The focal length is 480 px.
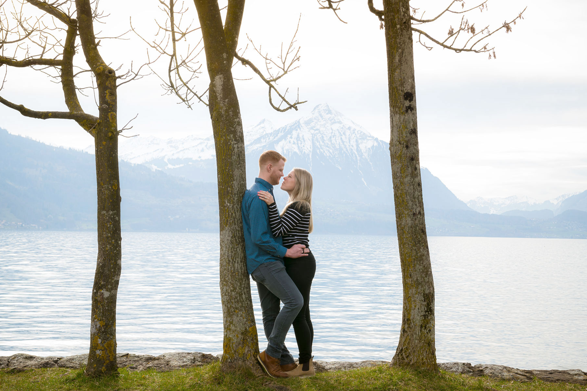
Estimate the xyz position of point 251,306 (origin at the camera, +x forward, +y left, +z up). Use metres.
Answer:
(5.60, 0.49, -1.31)

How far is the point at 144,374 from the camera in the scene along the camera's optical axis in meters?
6.10

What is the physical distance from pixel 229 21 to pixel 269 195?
2.41 meters

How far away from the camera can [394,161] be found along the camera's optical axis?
6305mm

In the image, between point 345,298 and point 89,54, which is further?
point 345,298

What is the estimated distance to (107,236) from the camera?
5694mm

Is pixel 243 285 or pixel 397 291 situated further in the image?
pixel 397 291

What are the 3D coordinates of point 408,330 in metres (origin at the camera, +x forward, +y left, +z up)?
(6.11, -1.47, -1.73)

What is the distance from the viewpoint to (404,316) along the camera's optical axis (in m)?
6.23

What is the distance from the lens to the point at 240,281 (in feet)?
17.9

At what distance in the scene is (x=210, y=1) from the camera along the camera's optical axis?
5691 mm

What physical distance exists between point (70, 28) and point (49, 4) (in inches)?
14.6

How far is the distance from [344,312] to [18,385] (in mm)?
22632

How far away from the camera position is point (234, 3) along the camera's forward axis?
6089 millimetres

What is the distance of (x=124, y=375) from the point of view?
5.84 m

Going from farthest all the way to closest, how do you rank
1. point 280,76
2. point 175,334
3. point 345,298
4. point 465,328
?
1. point 345,298
2. point 465,328
3. point 175,334
4. point 280,76

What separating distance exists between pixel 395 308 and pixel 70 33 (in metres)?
25.8

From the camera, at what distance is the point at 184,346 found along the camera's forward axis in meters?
17.1

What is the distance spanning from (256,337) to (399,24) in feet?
14.2

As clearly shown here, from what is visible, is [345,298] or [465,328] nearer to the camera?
[465,328]

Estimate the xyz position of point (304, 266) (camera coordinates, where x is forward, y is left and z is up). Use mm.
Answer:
(5446, -126, -817)

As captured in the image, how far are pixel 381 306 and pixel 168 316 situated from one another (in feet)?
42.3

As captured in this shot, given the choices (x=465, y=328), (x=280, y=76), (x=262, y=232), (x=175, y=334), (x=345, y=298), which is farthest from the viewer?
(x=345, y=298)
